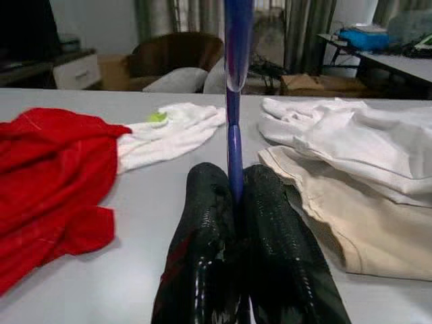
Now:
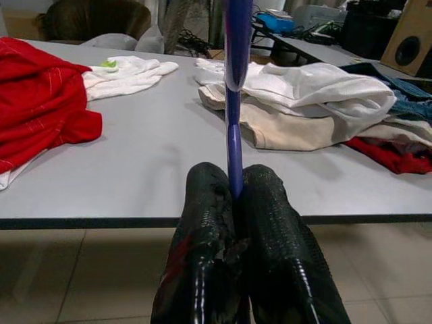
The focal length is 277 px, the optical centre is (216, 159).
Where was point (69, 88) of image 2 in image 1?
[88, 168]
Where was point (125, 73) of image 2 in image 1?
[174, 127]
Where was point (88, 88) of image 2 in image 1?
[122, 156]
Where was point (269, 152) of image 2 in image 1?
[370, 283]
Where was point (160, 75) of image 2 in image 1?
[216, 127]
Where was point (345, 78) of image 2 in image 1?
out of view
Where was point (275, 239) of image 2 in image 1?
on the gripper
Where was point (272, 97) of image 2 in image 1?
[373, 174]
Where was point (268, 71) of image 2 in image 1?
[363, 122]
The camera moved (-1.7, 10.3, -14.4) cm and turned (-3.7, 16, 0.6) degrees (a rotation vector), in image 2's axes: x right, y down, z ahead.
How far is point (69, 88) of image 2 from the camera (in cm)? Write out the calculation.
In image 1: (88, 168)
Lens distortion: small
Without the rotation = (88, 168) rotated by (3.7, -16, -0.6) degrees = (-23, 152)
Disparity in x = -23 - 69 = -92 px
Pixels from centre = -23 - 216 = -239 px
Depth = (focal length × move right - pixels from centre × move ahead) / disparity = (277 × (-1.7) - (-239) × (-14.4)) / (-92) = (-470.9 - 3441.6) / (-92) = -3912.5 / (-92) = 42.5 cm
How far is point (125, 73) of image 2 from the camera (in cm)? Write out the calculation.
In image 1: (174, 127)
Lens distortion: small
Without the rotation = (174, 127) rotated by (3.7, -16, -0.6) degrees = (88, 106)
Disparity in x = 88 - 125 = -37 px
Pixels from centre = 88 - 216 = -128 px
Depth = (focal length × move right - pixels from centre × move ahead) / disparity = (277 × (-1.7) - (-128) × (-14.4)) / (-37) = (-470.9 - 1843.2) / (-37) = -2314.1 / (-37) = 62.5 cm
